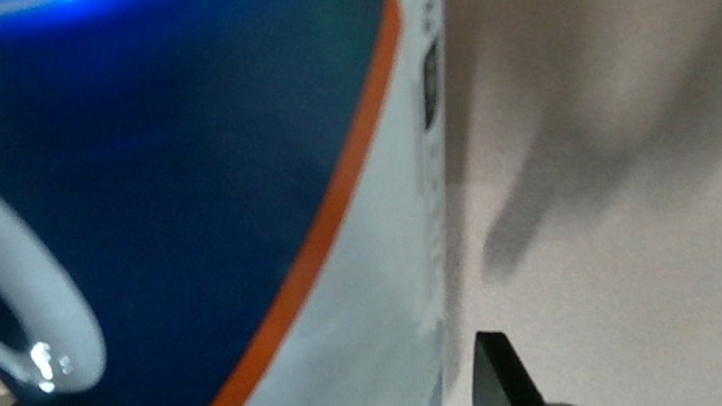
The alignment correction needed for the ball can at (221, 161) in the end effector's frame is 1 centimetre left and 6 centimetres up.
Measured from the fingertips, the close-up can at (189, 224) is 9 centimetres away.
